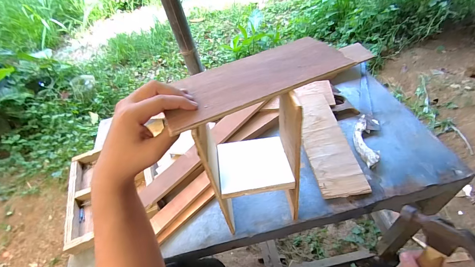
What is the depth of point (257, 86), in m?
0.38
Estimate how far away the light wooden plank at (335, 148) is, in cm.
64.5
